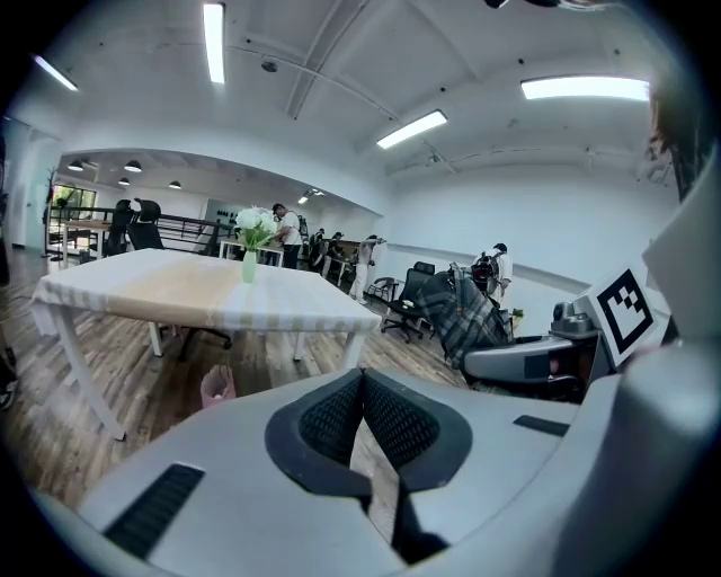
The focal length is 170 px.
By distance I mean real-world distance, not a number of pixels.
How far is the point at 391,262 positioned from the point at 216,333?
388.4 cm

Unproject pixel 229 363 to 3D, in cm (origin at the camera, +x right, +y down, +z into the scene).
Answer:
(-108.7, 62.0, 113.7)

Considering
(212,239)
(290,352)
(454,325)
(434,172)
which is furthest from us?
(434,172)

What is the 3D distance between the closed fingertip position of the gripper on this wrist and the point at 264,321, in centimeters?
47.7

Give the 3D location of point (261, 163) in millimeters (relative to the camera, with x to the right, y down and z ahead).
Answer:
(-1975, -2484, 2674)

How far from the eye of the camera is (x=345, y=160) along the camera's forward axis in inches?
136.42

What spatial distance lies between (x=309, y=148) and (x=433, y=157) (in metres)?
2.557

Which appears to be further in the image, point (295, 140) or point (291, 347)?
point (295, 140)

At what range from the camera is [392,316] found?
3.433 meters

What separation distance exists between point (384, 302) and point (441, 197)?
278.6 centimetres

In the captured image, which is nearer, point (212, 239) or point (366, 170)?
point (212, 239)

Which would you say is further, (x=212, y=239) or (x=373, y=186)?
(x=373, y=186)

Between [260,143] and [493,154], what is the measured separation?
431.9cm

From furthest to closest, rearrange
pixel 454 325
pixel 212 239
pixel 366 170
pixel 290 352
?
pixel 366 170, pixel 212 239, pixel 290 352, pixel 454 325

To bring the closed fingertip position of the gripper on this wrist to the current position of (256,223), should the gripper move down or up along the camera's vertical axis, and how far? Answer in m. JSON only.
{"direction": "up", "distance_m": 0.318}

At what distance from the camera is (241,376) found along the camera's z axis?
3.480ft

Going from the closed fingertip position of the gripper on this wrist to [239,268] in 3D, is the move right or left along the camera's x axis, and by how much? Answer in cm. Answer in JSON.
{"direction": "left", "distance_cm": 71.0}

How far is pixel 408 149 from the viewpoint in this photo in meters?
2.978

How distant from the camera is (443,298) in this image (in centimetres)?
17.1

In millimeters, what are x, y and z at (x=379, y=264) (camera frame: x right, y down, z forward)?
(500, -676, 4714)

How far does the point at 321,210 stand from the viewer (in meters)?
5.940

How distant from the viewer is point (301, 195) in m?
5.190

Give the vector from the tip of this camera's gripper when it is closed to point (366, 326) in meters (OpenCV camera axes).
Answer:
(0.014, 0.098, 0.563)

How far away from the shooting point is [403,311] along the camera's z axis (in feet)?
8.274

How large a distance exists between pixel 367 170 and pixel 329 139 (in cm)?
120.7

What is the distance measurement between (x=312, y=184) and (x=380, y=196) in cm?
180.7

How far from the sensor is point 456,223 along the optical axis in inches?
117.69
